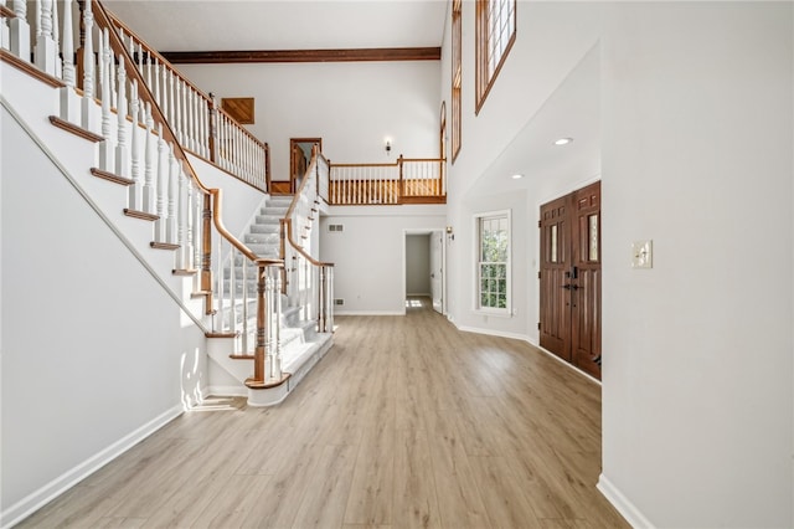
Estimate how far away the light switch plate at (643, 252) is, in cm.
139.9
